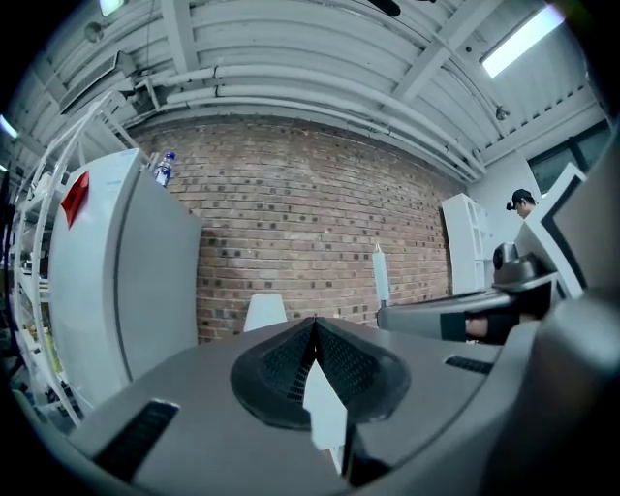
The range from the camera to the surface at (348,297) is 89.1 centimetres.
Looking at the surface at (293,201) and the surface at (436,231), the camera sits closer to the surface at (293,201).
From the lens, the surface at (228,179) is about 84.8 centimetres away.
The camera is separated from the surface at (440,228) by 123.3 centimetres.
